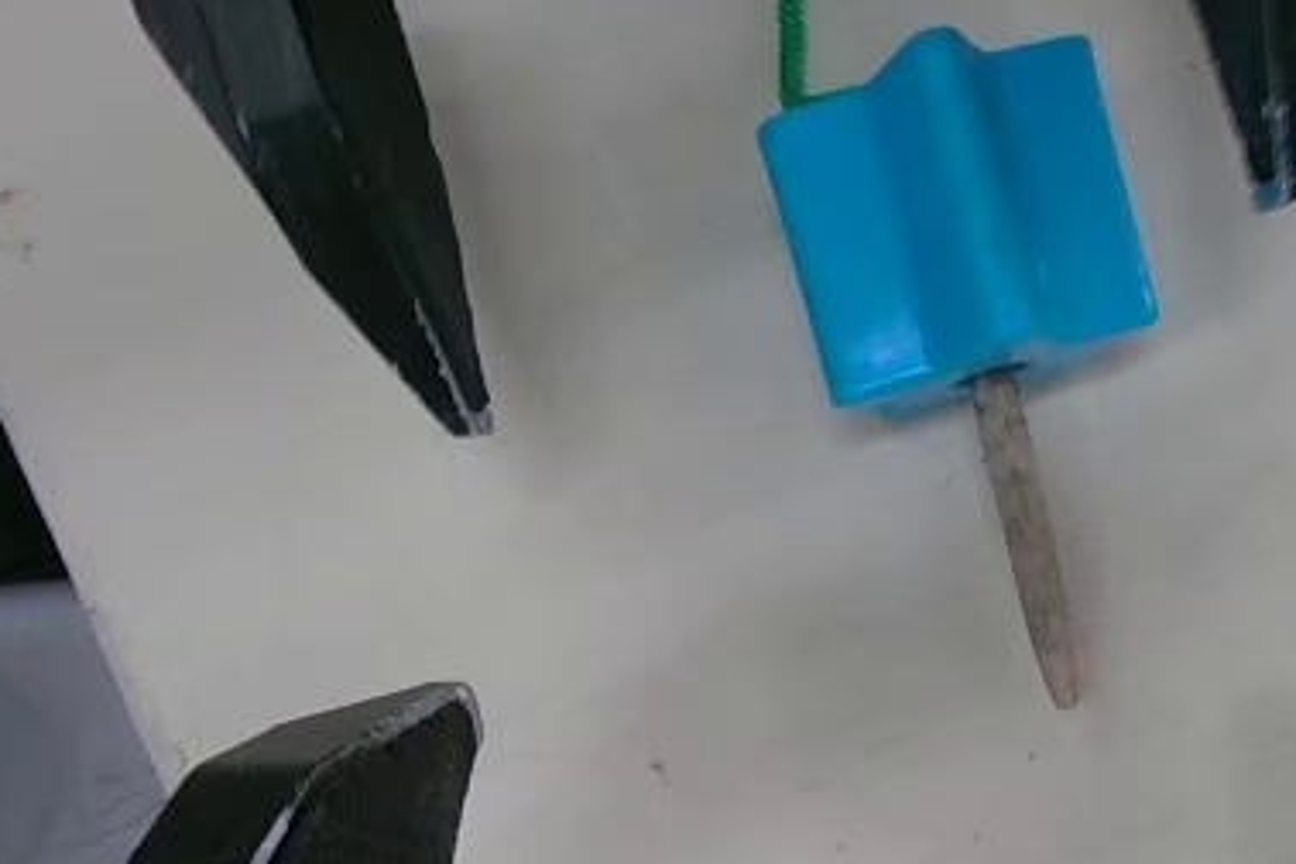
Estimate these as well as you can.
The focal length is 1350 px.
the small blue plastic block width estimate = 3.2 cm
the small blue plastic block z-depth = 12.3 cm
